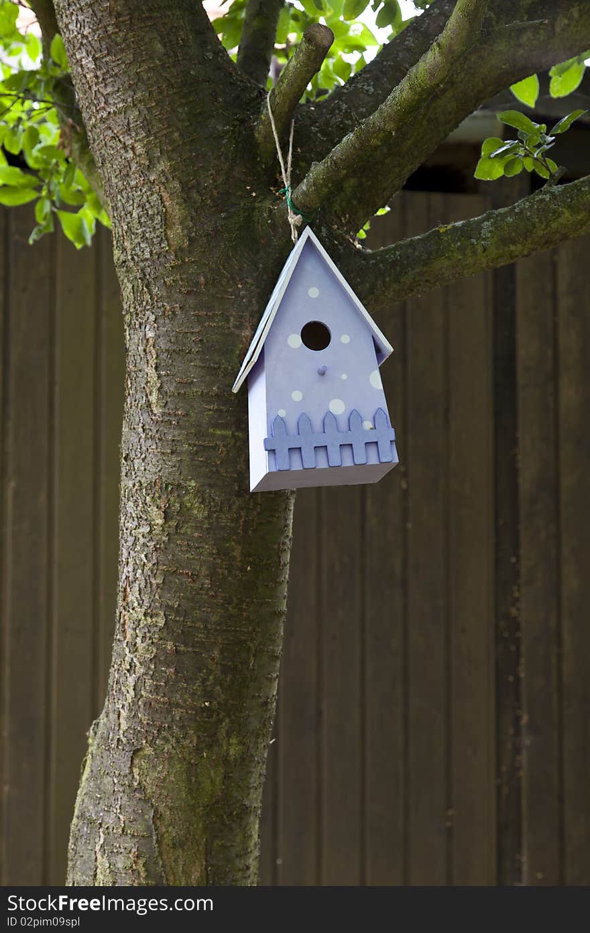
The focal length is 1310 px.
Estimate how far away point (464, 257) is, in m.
1.26
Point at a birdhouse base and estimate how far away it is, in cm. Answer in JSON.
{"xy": [322, 476], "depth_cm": 118.0}
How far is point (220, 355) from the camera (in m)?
1.20
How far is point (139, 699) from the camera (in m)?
1.23
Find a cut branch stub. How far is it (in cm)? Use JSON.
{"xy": [291, 86], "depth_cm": 118.8}
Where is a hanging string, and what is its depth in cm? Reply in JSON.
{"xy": [285, 174], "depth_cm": 120.0}
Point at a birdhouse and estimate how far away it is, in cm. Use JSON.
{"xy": [315, 381], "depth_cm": 117.8}
